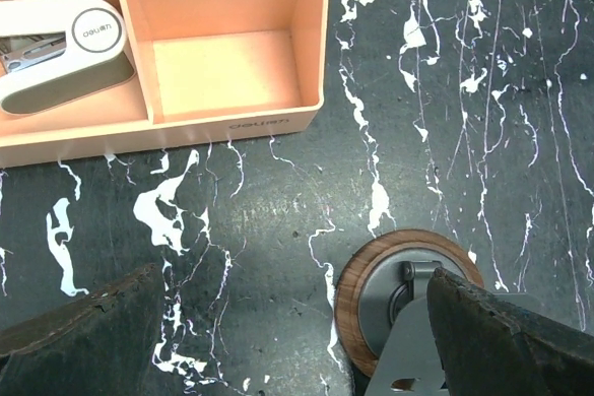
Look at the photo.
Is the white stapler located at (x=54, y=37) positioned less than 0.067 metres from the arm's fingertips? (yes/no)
no

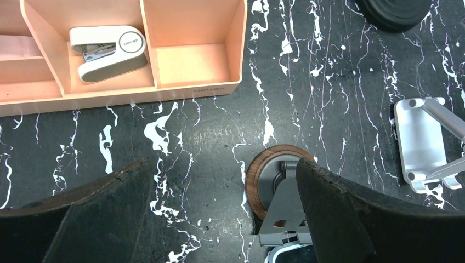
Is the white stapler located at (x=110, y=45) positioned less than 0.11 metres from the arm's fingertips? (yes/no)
no

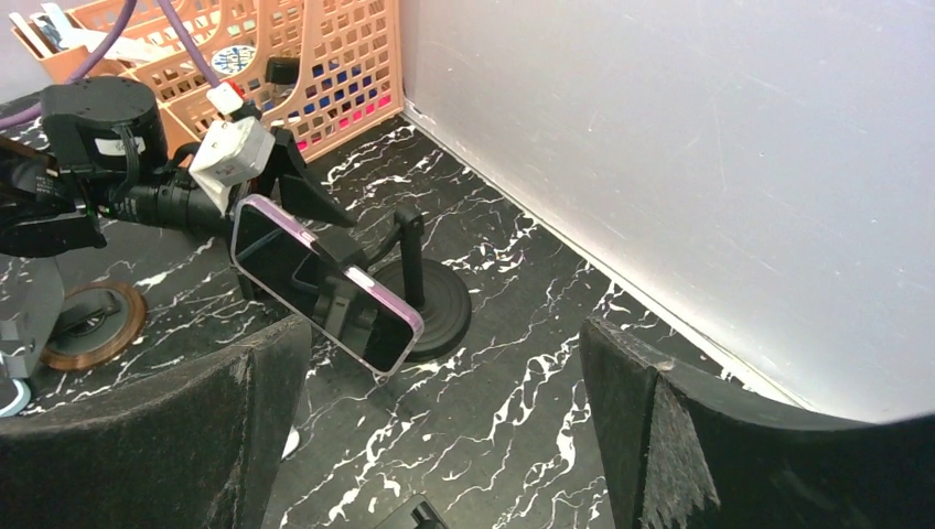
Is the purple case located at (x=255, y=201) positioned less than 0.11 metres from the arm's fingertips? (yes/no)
no

